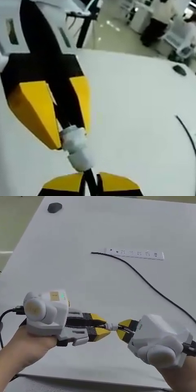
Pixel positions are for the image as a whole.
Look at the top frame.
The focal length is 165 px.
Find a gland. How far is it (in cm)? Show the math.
Position in the image: (75, 146)
Opposite edges: (66, 151), (88, 145)
Size in the image = √((88 − 66)² + (151 − 145)²) = 23 px
Actual size ≈ 1.5 cm
Depth = focal length × actual size / size in the image = 165 × 1.5 / 23 = 10.8 cm
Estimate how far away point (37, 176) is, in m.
0.255
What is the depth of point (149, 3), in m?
4.592
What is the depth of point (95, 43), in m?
2.689
